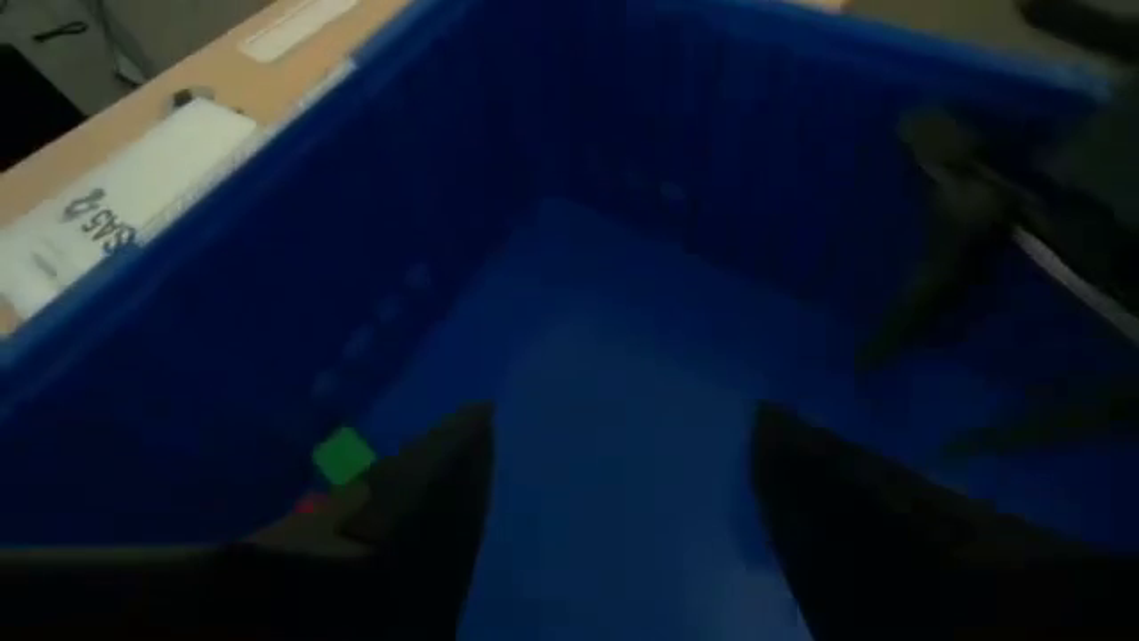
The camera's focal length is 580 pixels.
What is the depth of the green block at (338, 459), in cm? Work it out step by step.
Actual size: about 3.4 cm
Opposite edges: (320, 474), (363, 440)
Size in the image = sqrt((363 - 320)^2 + (474 - 440)^2) = 55 px
Distance = focal length * actual size / size in the image = 580 * 3.4 / 55 = 35.9 cm
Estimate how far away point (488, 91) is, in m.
0.380
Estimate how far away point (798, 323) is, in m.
0.423
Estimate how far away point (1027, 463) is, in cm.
35.7
